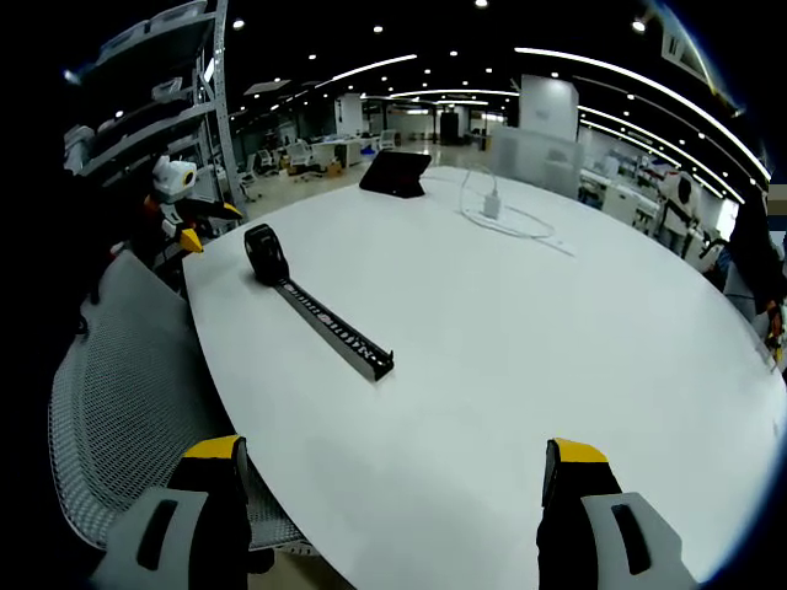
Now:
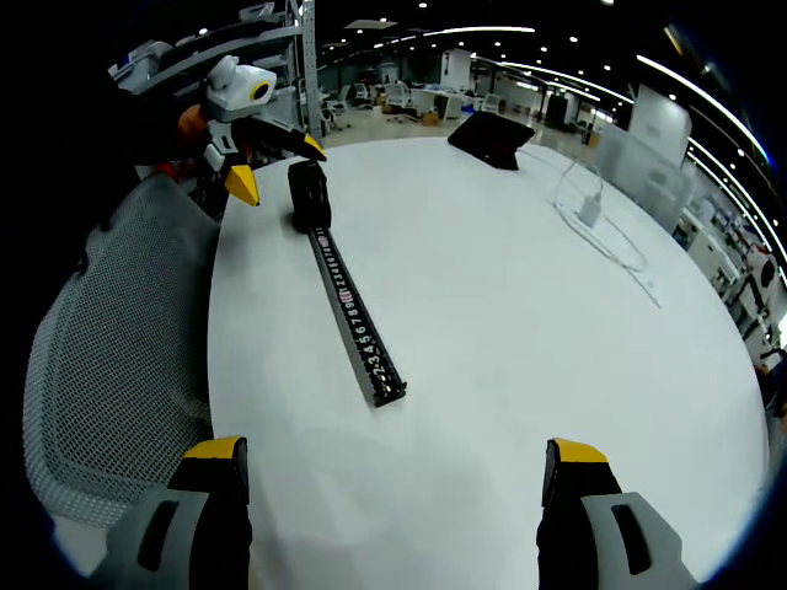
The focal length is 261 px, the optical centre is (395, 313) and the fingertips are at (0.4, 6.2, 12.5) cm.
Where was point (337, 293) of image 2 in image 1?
[316, 317]
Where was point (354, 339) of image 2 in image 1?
[344, 342]
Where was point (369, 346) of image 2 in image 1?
[355, 342]
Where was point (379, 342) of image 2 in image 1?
[361, 337]
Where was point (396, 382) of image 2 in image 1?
[384, 356]
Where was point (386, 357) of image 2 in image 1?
[371, 344]
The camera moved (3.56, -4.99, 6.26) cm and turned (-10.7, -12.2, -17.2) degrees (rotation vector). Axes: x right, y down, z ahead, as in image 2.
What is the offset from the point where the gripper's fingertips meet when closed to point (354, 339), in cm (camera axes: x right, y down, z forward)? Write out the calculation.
Match in image 1: (344, 342)
Lens distortion: small
Corrected for the turn = (344, 342) rotated by (10.7, 12.2, 17.2) degrees = (401, 286)
Shift in y = 286 − 339 = -53 px
Pixels from centre = 286 − 313 = -27 px
Depth = (focal length × move down − pixels from centre × move ahead) / shift = (261 × (-4.99) − (-27) × 6.26) / (-53) = (-1302.39 − (-169.02)) / (-53) = -1133.37 / (-53) = 21.4 cm
Right of the camera = (x − centre x) × depth / focal length = (354 − 395) × 21.4 / 261 = -3.4 cm
Down from the camera = (y − centre y) × depth / focal length = (339 − 313) × 21.4 / 261 = 2.1 cm
Offset = (right, down, depth) − fingertips = (-3.4, 2.1, 21.4) − (0.4, 6.2, 12.5) = (-3.8, -4.1, 8.9) cm
Between the fingers? no
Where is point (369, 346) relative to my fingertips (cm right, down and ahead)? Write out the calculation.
Match in image 1: (355, 342)
Lens distortion: small
Corrected for the turn = (355, 342) rotated by (10.7, 12.2, 17.2) degrees = (411, 289)
Shift in y = 289 − 346 = -57 px
Pixels from centre = 289 − 313 = -24 px
Depth = (focal length × move down − pixels from centre × move ahead) / shift = (261 × (-4.99) − (-24) × 6.26) / (-57) = (-1302.39 − (-150.24)) / (-57) = -1152.15 / (-57) = 20.2 cm
Right of the camera = (x − centre x) × depth / focal length = (369 − 395) × 20.2 / 261 = -2.0 cm
Down from the camera = (y − centre y) × depth / focal length = (346 − 313) × 20.2 / 261 = 2.6 cm
Offset = (right, down, depth) − fingertips = (-2.0, 2.6, 20.2) − (0.4, 6.2, 12.5) = (-2.4, -3.6, 7.7) cm
Between the fingers? no
